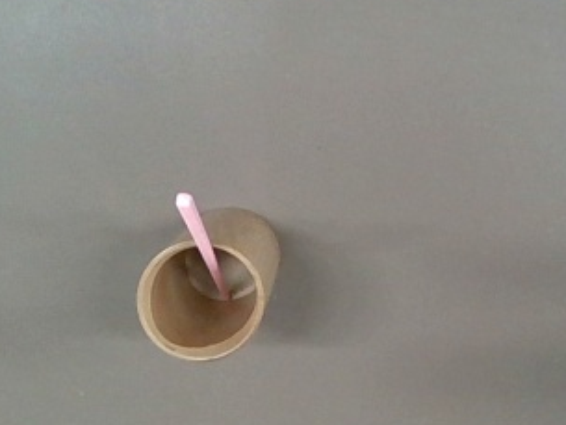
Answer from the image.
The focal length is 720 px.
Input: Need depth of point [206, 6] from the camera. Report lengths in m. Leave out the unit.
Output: 0.550
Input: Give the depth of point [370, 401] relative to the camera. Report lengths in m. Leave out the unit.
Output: 0.595
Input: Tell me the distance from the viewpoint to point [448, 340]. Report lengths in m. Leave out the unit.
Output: 0.580
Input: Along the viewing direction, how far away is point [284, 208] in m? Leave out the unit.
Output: 0.573
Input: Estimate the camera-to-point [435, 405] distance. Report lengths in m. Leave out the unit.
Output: 0.591
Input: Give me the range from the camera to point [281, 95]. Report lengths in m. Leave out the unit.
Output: 0.557
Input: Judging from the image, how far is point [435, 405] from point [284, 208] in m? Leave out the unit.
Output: 0.209
